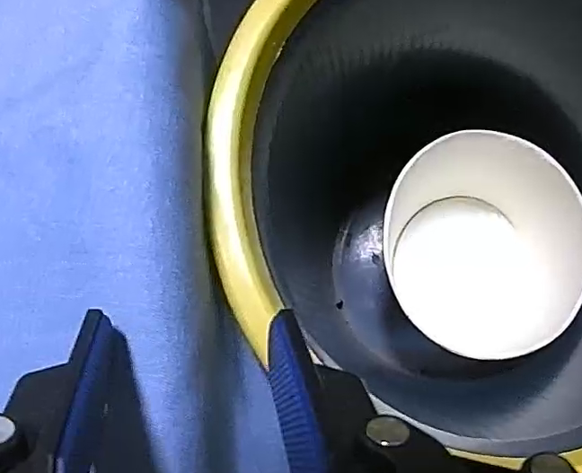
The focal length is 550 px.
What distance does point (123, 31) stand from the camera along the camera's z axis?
0.506ft

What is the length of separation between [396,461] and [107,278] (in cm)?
9.3

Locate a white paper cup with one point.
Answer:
(486, 249)

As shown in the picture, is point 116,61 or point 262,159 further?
point 262,159

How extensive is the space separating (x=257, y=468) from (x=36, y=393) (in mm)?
96

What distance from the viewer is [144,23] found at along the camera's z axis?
155mm

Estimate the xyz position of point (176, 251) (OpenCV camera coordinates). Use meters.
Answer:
(-0.030, 0.004, 0.146)

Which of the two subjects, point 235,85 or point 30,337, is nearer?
point 30,337

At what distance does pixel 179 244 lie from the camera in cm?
14.7

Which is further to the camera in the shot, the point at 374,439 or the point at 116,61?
the point at 116,61

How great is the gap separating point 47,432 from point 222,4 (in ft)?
3.344

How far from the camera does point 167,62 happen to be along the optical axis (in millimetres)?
156

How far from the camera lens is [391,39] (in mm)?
245

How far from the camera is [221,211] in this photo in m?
0.184

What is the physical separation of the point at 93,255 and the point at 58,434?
66 millimetres

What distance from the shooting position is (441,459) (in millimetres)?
77

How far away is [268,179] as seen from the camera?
212mm

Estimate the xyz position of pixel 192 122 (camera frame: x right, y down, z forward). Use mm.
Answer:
(-30, -35, 166)
